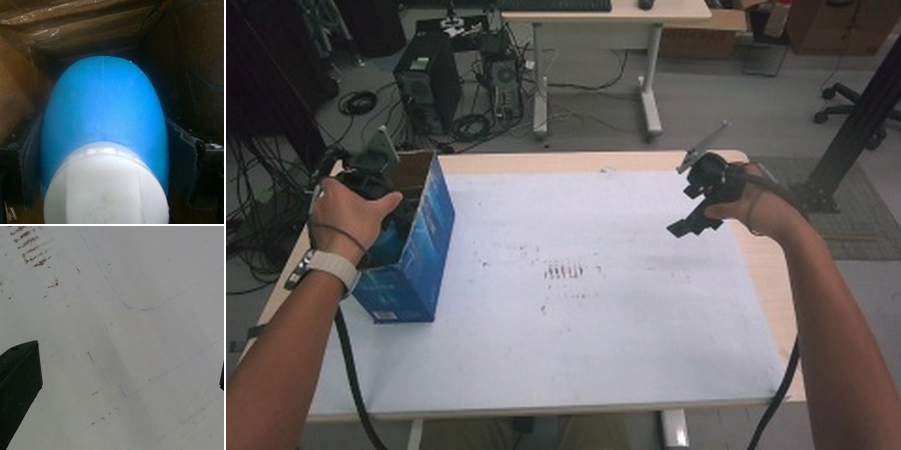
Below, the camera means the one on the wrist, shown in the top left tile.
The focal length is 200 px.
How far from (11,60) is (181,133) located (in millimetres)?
95

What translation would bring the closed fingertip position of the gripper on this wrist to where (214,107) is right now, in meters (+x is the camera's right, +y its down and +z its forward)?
(0.049, -0.009, -0.025)

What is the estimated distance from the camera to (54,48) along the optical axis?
0.16 m

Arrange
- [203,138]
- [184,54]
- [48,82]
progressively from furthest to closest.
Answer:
[48,82] > [184,54] > [203,138]

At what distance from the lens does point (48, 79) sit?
167 millimetres

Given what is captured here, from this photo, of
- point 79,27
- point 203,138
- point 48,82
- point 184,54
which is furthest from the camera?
point 48,82

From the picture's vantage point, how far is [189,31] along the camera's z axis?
4.05 inches

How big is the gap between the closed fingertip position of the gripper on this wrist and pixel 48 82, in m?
0.08

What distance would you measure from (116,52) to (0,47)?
0.14m

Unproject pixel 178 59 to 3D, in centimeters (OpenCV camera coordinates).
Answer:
(3.2, -2.6, 10.6)

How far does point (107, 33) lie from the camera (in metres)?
0.16

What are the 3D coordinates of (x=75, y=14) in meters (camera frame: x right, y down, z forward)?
(-0.021, -0.055, 0.112)

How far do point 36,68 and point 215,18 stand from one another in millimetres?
113

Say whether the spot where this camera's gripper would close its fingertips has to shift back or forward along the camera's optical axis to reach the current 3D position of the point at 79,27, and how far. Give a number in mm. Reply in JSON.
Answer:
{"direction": "forward", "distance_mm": 20}

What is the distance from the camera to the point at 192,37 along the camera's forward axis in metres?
0.10

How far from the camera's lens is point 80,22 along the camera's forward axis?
0.13m

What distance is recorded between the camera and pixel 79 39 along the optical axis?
0.521 ft

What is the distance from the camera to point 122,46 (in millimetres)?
206

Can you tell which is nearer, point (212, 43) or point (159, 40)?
point (212, 43)

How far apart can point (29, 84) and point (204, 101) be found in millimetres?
101

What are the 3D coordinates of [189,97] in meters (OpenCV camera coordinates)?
(0.032, -0.006, 0.091)

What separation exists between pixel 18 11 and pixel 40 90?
0.198 ft

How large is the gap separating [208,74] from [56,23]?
0.285 feet

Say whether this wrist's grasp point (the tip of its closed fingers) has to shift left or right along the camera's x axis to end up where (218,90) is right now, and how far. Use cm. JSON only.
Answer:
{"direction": "right", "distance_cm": 4.9}

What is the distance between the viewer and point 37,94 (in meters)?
0.13

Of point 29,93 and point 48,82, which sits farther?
point 48,82
